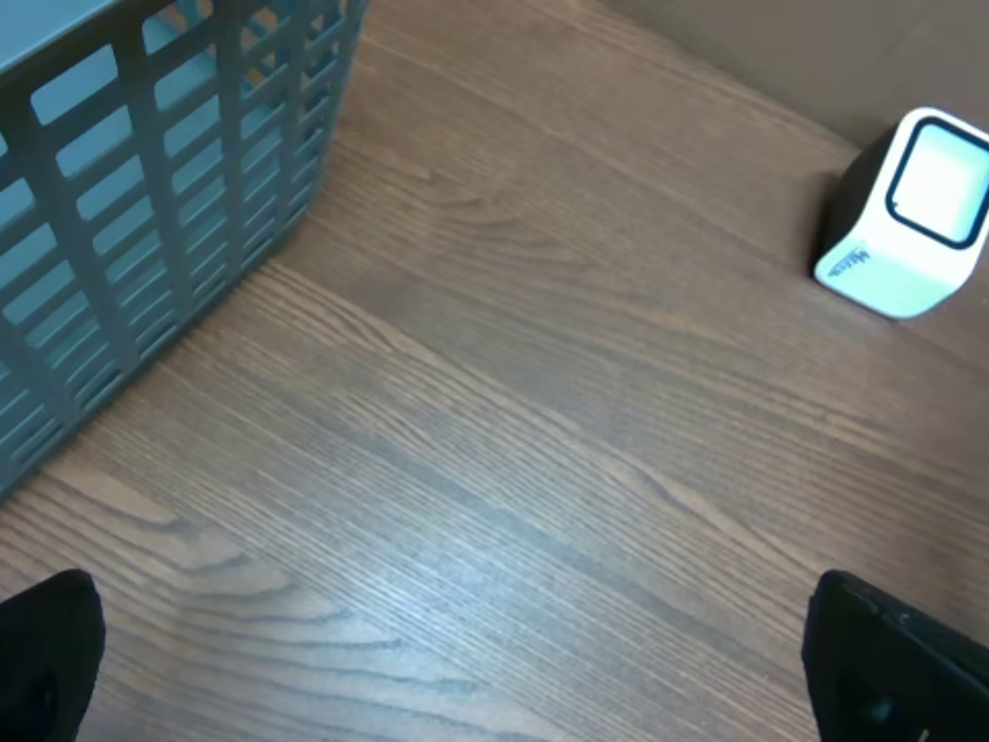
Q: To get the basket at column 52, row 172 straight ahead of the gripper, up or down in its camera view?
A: Up.
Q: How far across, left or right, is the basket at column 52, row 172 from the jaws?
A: 108 millimeters left.
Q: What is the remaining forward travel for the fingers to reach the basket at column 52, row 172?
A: 121 millimeters.
